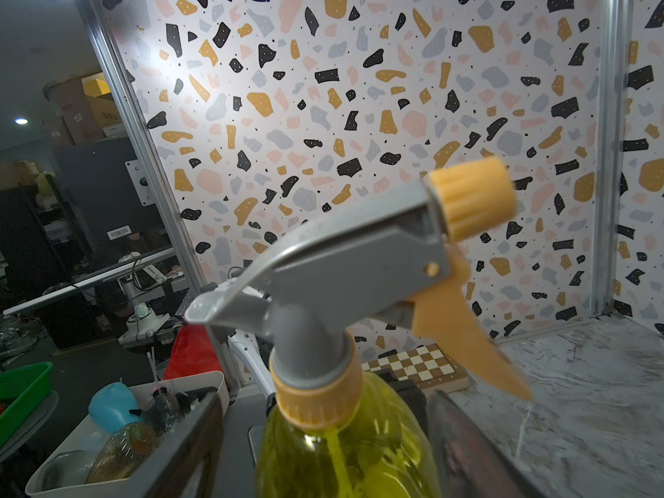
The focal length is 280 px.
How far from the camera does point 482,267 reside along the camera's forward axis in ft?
2.452

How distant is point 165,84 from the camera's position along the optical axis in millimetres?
595

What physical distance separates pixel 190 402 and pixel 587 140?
1121 mm

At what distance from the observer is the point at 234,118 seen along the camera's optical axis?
2.061 ft

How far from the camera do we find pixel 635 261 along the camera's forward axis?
26.32 inches

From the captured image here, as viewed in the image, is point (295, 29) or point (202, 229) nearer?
point (295, 29)

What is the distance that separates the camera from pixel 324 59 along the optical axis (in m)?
0.612

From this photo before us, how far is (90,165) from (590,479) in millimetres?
1141

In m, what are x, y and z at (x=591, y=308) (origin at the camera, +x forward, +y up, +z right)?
(0.775, -0.152, 0.705)

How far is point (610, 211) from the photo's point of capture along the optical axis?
26.97 inches

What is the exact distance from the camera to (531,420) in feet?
1.737

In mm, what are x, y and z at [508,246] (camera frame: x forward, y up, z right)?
(733, 6, 458)

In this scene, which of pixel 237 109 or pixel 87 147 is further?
pixel 87 147

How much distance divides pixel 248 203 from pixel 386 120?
1.229 feet

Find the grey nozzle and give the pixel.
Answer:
[364, 268]

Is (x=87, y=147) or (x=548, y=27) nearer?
(x=548, y=27)

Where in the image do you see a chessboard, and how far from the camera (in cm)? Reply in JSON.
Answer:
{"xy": [416, 367], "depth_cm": 67.2}

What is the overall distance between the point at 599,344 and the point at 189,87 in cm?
106.4

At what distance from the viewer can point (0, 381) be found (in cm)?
101.0
